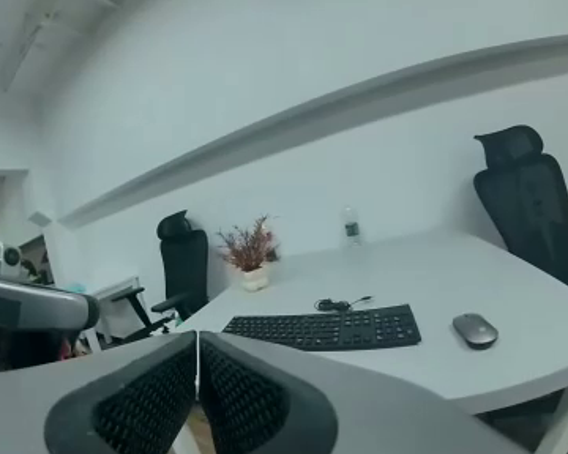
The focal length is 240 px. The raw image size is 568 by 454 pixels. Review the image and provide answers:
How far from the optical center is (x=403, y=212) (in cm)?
120.0

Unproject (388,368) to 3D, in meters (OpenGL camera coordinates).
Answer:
(0.187, -0.229, -0.381)

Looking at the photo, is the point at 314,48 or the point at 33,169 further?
the point at 33,169

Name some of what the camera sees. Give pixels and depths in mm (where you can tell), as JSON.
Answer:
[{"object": "keyboard", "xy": [328, 328], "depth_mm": 519}, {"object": "mouse", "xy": [477, 331]}]

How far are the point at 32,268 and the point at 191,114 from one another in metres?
3.035

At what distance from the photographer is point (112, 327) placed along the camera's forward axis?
1.948m

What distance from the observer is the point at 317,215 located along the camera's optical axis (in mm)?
1298

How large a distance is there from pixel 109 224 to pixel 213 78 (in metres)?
1.526

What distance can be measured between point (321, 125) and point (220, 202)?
72.0cm

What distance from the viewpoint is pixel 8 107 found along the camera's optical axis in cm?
124.1

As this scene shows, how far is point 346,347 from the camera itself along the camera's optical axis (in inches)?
17.86

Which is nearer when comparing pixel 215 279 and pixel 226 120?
pixel 226 120

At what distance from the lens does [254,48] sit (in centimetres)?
107.4

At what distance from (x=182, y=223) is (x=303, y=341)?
1135 millimetres

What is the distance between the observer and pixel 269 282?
3.170ft

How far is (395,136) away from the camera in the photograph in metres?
1.153

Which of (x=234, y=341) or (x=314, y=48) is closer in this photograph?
(x=234, y=341)

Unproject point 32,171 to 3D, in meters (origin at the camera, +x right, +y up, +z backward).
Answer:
(-2.588, 0.615, -1.542)
